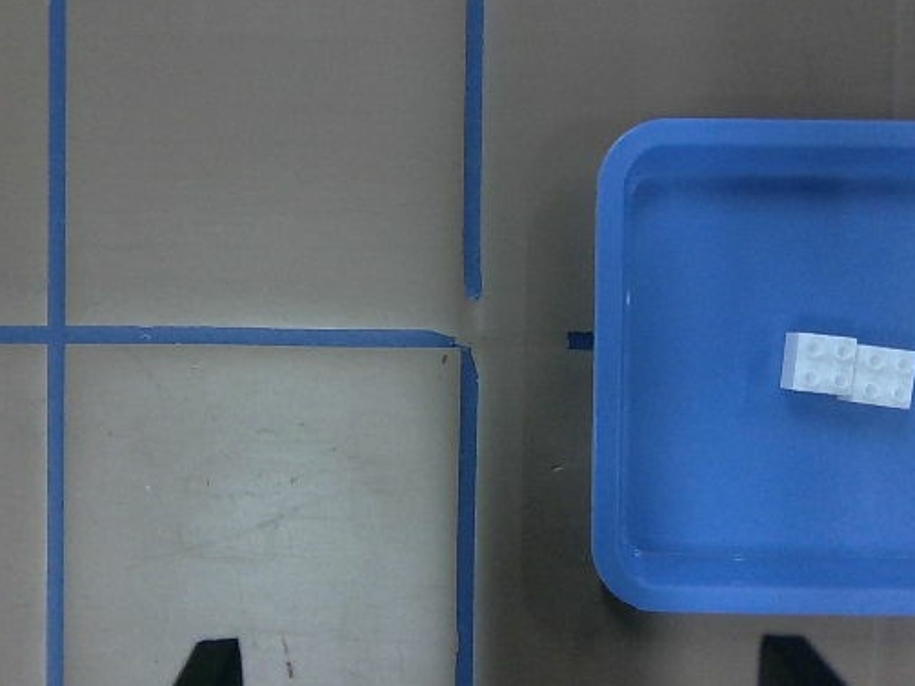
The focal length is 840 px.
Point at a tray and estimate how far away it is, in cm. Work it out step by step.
Pixel: (748, 495)
Edge pixels: (804, 122), (804, 612)
Size in pixels = 612 - 122 = 490 px
True size ≈ 26.2 cm
Distance = focal length · true size / size in pixels = 840 · 26.2 / 490 = 44.9 cm
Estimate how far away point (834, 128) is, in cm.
44.5
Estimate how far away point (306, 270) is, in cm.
48.9
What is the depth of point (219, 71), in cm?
48.8
